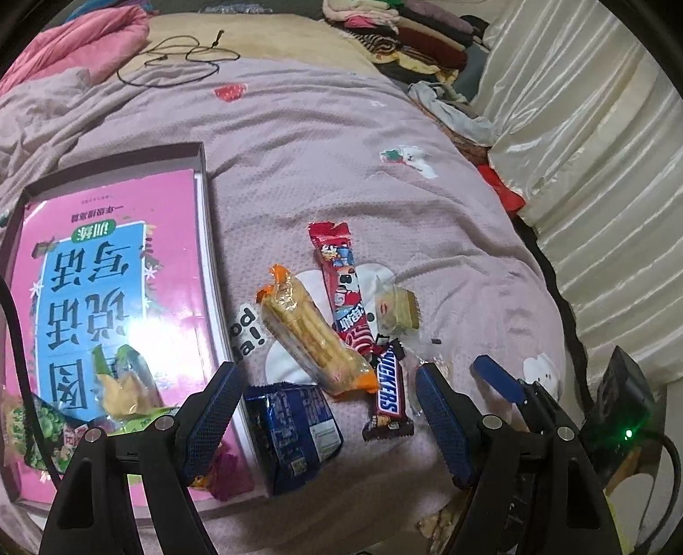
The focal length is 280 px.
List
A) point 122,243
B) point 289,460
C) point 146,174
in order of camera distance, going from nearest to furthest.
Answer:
point 289,460 < point 122,243 < point 146,174

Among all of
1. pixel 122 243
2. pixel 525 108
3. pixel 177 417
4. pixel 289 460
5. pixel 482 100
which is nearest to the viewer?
pixel 177 417

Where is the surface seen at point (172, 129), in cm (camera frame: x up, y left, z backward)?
(17.9, 19.7, -24.7)

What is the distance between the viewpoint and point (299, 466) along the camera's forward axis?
132 mm

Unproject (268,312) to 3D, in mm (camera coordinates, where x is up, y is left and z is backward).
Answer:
(-23, 48, -177)

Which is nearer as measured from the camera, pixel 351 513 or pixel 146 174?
pixel 351 513

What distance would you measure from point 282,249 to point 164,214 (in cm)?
11.4

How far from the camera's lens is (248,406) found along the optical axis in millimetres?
139

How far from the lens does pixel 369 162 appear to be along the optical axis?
1.083ft

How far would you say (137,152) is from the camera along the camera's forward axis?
0.643 ft

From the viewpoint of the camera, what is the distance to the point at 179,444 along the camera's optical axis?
59mm

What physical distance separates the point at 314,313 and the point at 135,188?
0.701 feet

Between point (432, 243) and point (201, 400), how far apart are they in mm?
275

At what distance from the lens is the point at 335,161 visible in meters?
0.311

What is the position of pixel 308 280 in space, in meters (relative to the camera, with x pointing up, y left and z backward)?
(-0.002, 0.026, -0.219)

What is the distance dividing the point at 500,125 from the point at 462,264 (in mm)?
1498

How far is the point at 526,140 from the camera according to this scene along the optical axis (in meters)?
1.105

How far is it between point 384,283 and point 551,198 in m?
1.414

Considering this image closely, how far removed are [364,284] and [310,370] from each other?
0.088 m

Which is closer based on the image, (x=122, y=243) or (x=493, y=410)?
(x=122, y=243)

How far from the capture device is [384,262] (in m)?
0.249

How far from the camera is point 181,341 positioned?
0.540ft

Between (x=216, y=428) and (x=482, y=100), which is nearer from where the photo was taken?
(x=216, y=428)
